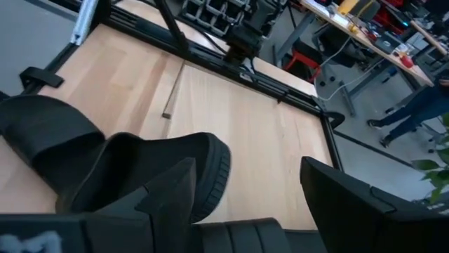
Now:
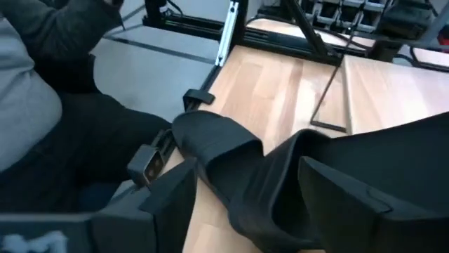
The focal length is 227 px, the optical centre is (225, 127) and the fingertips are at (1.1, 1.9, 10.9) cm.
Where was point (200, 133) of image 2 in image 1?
[33, 122]
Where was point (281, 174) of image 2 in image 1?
[90, 172]
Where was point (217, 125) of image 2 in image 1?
[56, 114]
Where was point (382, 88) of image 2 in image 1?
[204, 99]
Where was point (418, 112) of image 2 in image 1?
[222, 123]
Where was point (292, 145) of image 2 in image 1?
[104, 147]
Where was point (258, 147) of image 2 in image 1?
[99, 139]
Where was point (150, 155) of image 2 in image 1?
out of view
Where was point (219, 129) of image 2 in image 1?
[57, 120]
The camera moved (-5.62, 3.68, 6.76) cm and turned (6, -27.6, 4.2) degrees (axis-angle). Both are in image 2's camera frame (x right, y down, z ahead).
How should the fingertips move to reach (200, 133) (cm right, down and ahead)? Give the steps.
Match in image 1: (33, 122)
Lens distortion: small, but the parallax is too slight for a reliable depth
Estimated depth ≈ 33.2 cm
Right of the camera = (x − centre x) × depth ÷ focal length = (200 − 225) × 33.2 ÷ 227 = -3.7 cm
Down from the camera = (y − centre y) × depth ÷ focal length = (133 − 127) × 33.2 ÷ 227 = 0.9 cm
Offset = (right, down, depth) − fingertips = (-3.7, 0.9, 33.2) − (1.1, 1.9, 10.9) = (-4.8, -1.0, 22.3) cm
Would closing now pinch that exact spot? no
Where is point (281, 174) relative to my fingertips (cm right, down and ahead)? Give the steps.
Match in image 1: (90, 172)
Lens distortion: small
Corrected for the turn = (90, 172) rotated by (-6, 27.6, -4.2) degrees = (215, 195)
Parallax in x = 215 − 281 = -66 px
Pixels from centre = 215 − 225 = -10 px
Depth = (focal length × move right − pixels from centre × move ahead) ÷ parallax = (227 × (-5.62) − (-10) × 6.76) ÷ (-66) = (-1275.74 − (-67.6)) ÷ (-66) = -1208.14 ÷ (-66) = 18.3 cm
Right of the camera = (x − centre x) × depth ÷ focal length = (281 − 225) × 18.3 ÷ 227 = 4.5 cm
Down from the camera = (y − centre y) × depth ÷ focal length = (174 − 127) × 18.3 ÷ 227 = 3.8 cm
Offset = (right, down, depth) − fingertips = (4.5, 3.8, 18.3) − (1.1, 1.9, 10.9) = (3.4, 1.9, 7.4) cm
Would closing now pinch that exact spot? no
